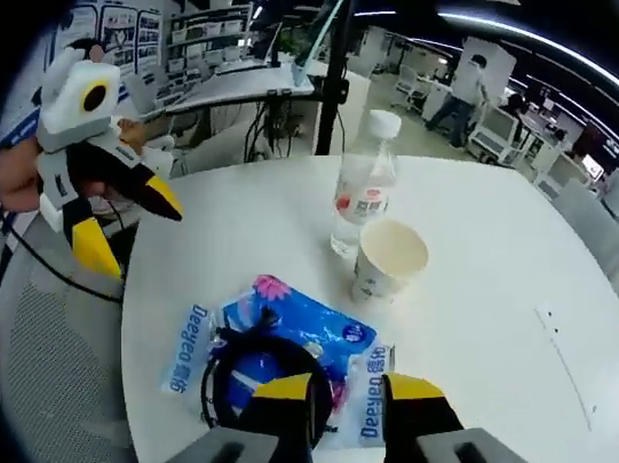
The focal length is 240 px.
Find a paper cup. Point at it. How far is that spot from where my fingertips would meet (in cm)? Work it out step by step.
Where the fingertips would meet: pixel (361, 366), depth ≈ 12.8 cm
Paper cup: pixel (393, 252), depth ≈ 21.9 cm
Ahead = object depth - fingertip depth = 21.9 - 12.8 = 9.1 cm
Right of the fingertips ≈ 3.6 cm
Down from the fingertips ≈ -6.9 cm
Total distance = sqrt(ahead^2 + right^2 + down^2) = sqrt(9.1^2 + 3.6^2 + (-6.9)^2) = 12.0 cm
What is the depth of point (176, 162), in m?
0.617
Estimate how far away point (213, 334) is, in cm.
19.3
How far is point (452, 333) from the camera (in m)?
0.260
